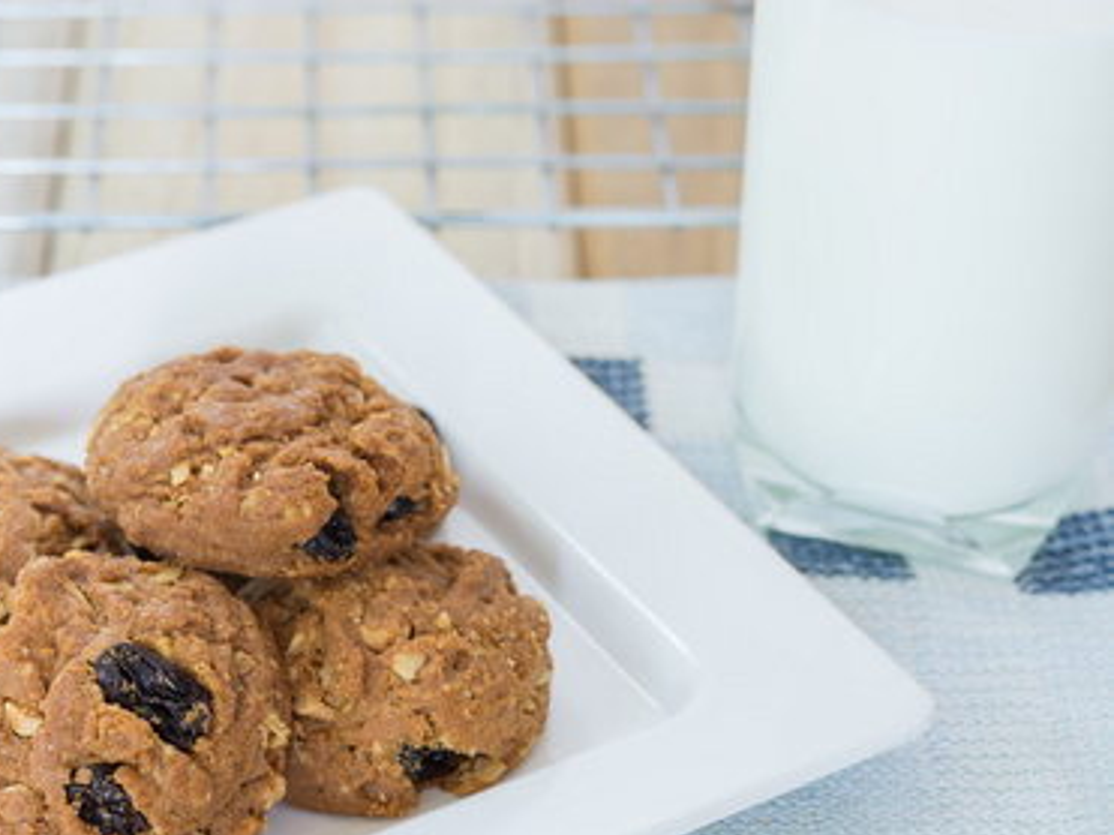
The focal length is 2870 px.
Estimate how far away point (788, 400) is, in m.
0.469
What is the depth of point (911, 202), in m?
0.427
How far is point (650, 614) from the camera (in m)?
0.436
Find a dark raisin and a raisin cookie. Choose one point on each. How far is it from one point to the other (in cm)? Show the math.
Dark raisin: at (154, 692), depth ≈ 38.1 cm
Raisin cookie: at (268, 464), depth ≈ 40.3 cm
Offset across the image ≈ 3.3 cm
Depth offset = 40.3 - 38.1 = 2.2 cm
Distance = √(offset across the image² + depth offset²) = √(3.3² + 2.2²) = 4.0 cm
